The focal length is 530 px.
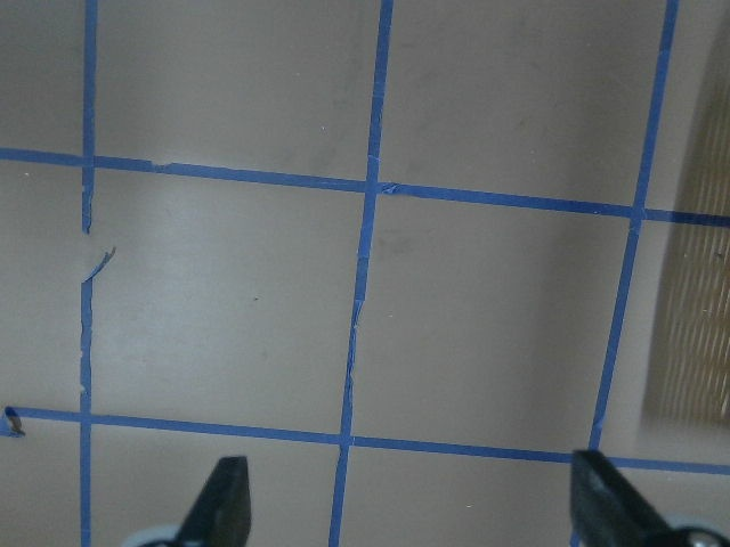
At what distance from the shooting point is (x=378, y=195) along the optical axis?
465 millimetres

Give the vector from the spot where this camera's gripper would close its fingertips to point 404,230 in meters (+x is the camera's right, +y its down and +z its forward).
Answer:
(0.021, -0.096, 0.311)

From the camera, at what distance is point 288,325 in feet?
1.594

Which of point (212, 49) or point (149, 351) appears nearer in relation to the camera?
point (212, 49)

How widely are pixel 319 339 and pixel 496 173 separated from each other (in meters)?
0.216

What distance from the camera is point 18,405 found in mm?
497

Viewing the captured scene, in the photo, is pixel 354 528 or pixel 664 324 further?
pixel 354 528

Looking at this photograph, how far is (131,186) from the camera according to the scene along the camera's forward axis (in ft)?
1.515

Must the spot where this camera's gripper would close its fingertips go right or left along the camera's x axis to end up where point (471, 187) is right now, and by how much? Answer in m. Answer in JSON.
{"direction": "right", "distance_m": 0.080}

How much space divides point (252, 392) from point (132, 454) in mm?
133

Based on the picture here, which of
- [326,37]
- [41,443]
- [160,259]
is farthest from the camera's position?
[41,443]

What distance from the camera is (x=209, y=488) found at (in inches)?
4.95

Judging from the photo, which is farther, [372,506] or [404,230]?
[372,506]

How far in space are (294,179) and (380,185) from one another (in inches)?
2.94

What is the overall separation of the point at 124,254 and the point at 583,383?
1.432ft

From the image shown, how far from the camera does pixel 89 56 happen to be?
442 millimetres

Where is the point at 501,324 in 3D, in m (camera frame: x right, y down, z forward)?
(0.123, 0.047, 0.487)

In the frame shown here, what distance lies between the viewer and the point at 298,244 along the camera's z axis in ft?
1.550

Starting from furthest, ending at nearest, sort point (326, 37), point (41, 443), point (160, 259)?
point (41, 443) → point (160, 259) → point (326, 37)

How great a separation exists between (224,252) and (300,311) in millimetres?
86

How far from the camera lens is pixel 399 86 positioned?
449 millimetres

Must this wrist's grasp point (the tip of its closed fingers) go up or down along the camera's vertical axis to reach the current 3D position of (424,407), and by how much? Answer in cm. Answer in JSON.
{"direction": "down", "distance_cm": 6.9}

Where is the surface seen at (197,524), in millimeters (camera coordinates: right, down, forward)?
(-35, 53, 111)

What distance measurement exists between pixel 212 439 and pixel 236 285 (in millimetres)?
152

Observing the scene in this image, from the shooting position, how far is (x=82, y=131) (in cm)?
45.3

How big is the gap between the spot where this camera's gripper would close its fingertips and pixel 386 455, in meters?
0.369

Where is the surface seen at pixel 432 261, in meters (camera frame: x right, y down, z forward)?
(0.059, -0.011, 0.476)
